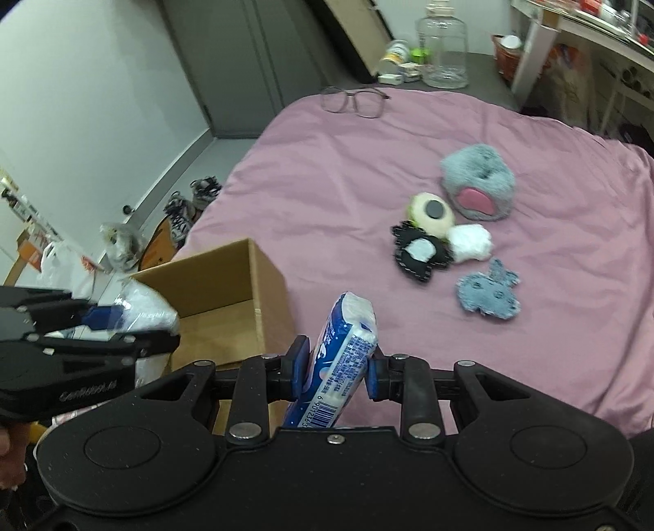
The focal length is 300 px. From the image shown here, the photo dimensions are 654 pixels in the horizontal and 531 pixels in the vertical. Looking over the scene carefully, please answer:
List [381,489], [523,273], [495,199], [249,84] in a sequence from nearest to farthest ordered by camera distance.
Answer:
1. [381,489]
2. [523,273]
3. [495,199]
4. [249,84]

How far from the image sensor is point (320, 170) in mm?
427

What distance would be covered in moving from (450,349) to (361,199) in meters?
0.218

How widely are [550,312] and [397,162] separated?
0.284m

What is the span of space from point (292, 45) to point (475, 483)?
4.219 ft

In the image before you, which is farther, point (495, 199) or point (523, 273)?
point (495, 199)

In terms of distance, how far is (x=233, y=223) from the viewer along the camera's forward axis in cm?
40.1

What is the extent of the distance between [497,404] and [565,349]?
24.7 centimetres

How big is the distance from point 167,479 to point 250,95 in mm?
1483

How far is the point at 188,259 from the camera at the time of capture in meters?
0.260

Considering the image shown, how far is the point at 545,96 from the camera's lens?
2.212 ft

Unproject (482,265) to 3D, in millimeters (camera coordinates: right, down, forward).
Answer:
(156, -4, 300)

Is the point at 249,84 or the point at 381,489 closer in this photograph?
the point at 381,489

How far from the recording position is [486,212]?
32.6 cm

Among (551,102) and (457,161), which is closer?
(457,161)

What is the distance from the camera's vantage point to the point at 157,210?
1.221 meters

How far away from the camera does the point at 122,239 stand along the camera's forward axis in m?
0.970

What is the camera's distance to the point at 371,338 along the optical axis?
103mm

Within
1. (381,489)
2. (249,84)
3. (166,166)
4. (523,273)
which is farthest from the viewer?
(166,166)

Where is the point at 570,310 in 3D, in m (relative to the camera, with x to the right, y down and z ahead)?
(0.241, 0.042, 0.245)

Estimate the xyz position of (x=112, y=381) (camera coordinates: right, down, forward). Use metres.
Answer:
(-0.102, 0.051, 0.104)

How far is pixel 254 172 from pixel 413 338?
1.135 ft

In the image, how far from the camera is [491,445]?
0.157ft
